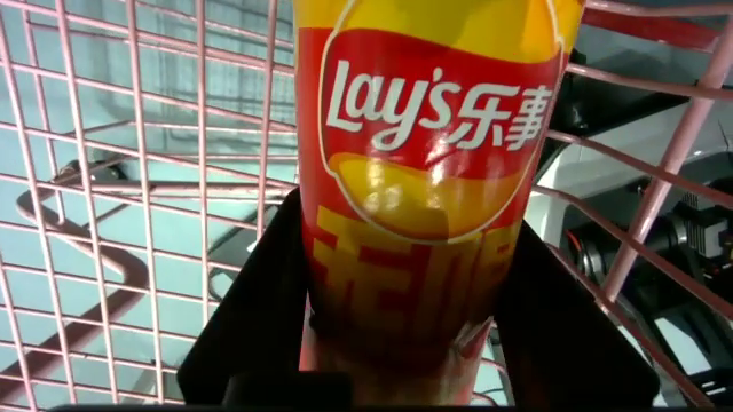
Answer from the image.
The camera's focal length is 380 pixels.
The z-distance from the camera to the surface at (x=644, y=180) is 22.6 in.
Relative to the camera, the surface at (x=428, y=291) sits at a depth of 2.6 in.
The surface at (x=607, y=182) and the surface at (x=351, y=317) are 24.6 in apart.
